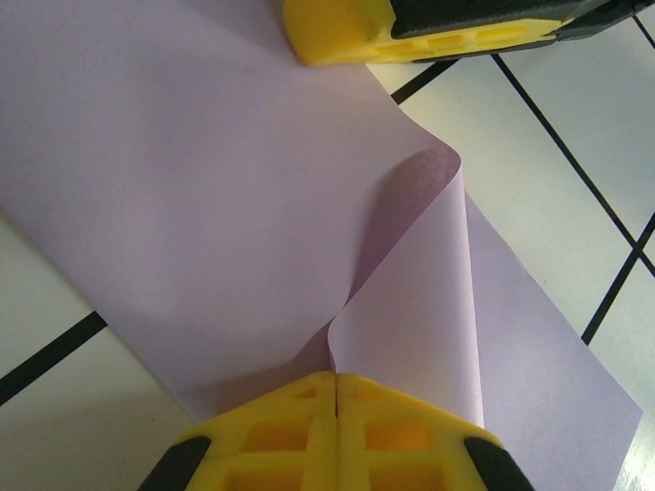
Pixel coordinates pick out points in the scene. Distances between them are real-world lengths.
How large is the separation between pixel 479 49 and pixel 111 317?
110 millimetres

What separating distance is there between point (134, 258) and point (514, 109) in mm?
133

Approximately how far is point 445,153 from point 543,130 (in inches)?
1.95

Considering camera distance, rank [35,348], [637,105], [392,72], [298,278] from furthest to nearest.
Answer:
[637,105] > [392,72] > [298,278] > [35,348]

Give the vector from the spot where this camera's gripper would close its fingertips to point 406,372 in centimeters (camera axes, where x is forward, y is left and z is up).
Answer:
(0.7, -1.9, 0.3)

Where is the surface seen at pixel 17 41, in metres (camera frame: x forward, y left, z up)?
(0.087, 0.066, 0.045)

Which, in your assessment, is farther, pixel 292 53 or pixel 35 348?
pixel 292 53

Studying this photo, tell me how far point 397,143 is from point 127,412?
3.81 inches

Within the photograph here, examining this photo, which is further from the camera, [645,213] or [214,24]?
[645,213]

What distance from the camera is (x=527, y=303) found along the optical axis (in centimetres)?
12.7

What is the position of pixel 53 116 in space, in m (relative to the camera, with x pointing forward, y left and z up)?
(0.086, 0.058, 0.028)

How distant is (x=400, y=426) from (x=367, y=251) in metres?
0.05

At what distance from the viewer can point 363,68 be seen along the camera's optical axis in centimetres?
12.1

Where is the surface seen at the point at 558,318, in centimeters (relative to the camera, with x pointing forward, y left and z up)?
(13.0, -7.5, -2.3)

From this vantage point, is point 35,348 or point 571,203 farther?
point 571,203

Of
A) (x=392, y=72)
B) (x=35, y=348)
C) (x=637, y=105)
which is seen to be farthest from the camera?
(x=637, y=105)

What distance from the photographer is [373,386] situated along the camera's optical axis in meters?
0.08

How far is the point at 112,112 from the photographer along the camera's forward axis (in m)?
0.09

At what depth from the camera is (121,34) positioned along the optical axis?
0.313ft

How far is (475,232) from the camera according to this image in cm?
12.4

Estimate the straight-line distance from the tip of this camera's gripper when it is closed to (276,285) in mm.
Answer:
29

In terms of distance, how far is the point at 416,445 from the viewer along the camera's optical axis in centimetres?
7.3

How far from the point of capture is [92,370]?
0.260 feet

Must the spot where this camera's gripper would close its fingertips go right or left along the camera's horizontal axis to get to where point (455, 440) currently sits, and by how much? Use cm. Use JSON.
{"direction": "right", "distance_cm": 1.9}

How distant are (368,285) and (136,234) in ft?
0.18

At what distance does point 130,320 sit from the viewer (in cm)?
8.4

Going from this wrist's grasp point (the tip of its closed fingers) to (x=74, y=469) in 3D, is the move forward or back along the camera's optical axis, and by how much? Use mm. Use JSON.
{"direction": "back", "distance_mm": 19}
